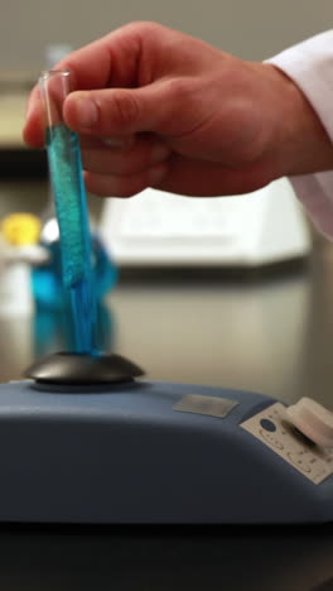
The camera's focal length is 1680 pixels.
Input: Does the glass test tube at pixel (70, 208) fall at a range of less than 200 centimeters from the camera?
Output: Yes
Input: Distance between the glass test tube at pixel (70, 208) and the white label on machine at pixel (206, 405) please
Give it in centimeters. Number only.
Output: 13
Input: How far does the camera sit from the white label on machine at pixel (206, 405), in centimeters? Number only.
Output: 84
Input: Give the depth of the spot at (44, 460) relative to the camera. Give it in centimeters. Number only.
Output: 81
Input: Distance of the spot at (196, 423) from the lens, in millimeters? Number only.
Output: 815
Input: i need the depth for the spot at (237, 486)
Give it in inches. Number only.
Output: 32
